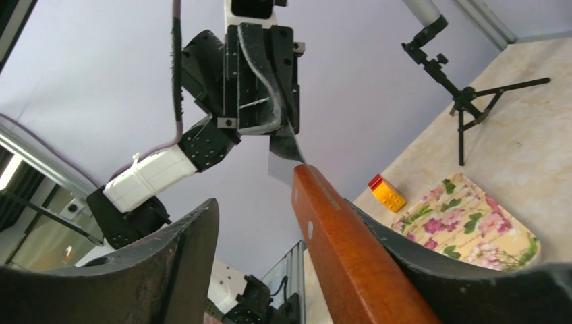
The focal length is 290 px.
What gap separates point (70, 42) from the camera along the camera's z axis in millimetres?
711

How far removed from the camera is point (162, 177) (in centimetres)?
42.6

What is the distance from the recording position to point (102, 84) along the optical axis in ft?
2.427

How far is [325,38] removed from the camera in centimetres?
70.2

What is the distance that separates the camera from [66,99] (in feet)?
2.476

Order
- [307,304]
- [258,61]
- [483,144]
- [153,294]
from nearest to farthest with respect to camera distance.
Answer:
[153,294], [258,61], [483,144], [307,304]

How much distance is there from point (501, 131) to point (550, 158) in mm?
118

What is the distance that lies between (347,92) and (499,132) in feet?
1.146

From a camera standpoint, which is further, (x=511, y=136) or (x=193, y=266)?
(x=511, y=136)

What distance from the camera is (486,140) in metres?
0.500

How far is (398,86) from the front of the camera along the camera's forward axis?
2.397 ft

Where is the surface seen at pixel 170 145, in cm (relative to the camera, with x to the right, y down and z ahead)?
(-15.7, -2.5, 39.4)

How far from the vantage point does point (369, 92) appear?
73.8 centimetres

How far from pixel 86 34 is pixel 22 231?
1.881 m

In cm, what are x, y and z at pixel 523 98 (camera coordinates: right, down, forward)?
(40.8, -11.3, 49.5)

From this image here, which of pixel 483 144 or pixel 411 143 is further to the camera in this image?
pixel 411 143

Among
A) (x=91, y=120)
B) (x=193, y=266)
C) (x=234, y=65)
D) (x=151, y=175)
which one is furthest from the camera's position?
(x=91, y=120)

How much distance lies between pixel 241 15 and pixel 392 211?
18.59 inches

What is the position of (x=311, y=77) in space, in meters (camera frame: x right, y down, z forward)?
(0.065, -0.218, 0.732)

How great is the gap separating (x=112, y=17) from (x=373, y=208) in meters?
0.764

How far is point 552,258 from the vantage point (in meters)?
0.302

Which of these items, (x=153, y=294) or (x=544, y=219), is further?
(x=544, y=219)

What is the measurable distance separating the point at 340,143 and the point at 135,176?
0.513m
